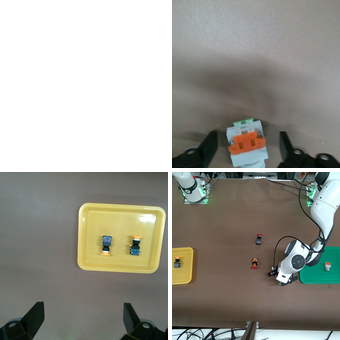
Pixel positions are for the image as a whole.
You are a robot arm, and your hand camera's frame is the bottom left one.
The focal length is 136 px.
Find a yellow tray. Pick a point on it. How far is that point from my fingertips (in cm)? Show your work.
Where the fingertips would meet: at (84, 305), depth: about 16.4 cm
Yellow tray: at (121, 220), depth: about 54.8 cm
Forward = object depth - fingertip depth = 54.8 - 16.4 = 38.4 cm
Right of the fingertips: about 12.1 cm
Down from the fingertips: about -20.4 cm
Straight-line distance = sqrt(forward^2 + right^2 + down^2) = sqrt(38.4^2 + 12.1^2 + (-20.4)^2) = 45.1 cm
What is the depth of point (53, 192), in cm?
53.2
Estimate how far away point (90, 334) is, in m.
0.646
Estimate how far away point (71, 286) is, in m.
0.603
